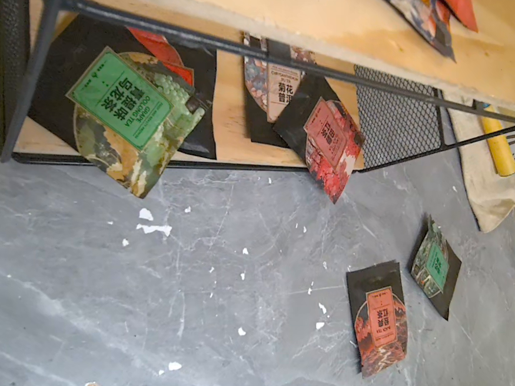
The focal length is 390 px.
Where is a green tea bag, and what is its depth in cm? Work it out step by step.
Location: (135, 118)
Opposite edges: (92, 162), (163, 69)
Span in pixels = √((163 − 92)² + (162 − 69)²) = 117 px
True span ≈ 7.1 cm
Depth = focal length × true span ÷ span in pixels = 390 × 7.1 ÷ 117 = 23.7 cm
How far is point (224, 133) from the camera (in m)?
0.29
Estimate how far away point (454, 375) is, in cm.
46.1
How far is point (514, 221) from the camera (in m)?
0.62
